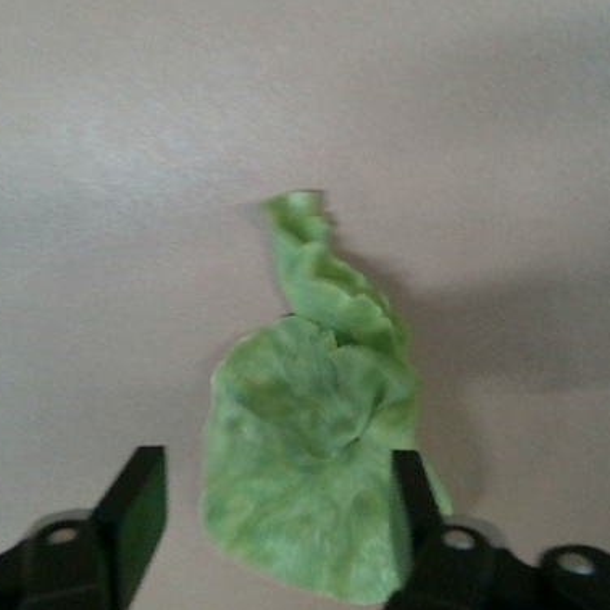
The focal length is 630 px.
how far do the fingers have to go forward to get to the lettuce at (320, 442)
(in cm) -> 6.5 cm ahead.
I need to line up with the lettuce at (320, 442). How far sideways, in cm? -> Just about 1.2 cm right.
